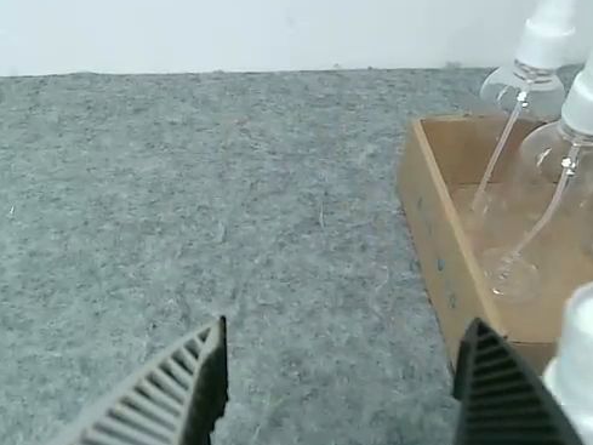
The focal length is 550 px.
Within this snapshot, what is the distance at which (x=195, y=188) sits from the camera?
309mm

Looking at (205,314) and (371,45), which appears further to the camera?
(371,45)

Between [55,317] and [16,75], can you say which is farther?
[16,75]

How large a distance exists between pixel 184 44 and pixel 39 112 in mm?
112

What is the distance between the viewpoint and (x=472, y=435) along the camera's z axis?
0.293 ft

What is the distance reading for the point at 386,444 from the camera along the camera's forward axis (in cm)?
21.9

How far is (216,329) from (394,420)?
5.25 inches

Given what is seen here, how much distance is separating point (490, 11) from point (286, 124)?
0.597ft

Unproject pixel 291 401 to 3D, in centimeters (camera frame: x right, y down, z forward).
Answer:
(-0.2, 7.6, 23.0)

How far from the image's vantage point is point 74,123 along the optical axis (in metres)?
0.343

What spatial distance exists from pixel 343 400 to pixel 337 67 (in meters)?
0.270

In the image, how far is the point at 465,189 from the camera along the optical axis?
0.317m

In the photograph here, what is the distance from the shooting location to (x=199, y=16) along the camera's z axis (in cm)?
38.7

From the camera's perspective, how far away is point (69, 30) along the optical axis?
15.13 inches

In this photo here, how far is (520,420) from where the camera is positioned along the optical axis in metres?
0.090

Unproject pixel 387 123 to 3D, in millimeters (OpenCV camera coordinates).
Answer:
(57, -62, 347)

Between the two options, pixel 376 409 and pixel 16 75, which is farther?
pixel 16 75

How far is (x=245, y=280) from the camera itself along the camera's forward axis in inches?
10.64

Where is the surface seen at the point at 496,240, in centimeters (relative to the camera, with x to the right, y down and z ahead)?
(10.7, 1.0, 29.6)

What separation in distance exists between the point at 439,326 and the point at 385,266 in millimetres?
40

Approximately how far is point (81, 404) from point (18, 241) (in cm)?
10.1
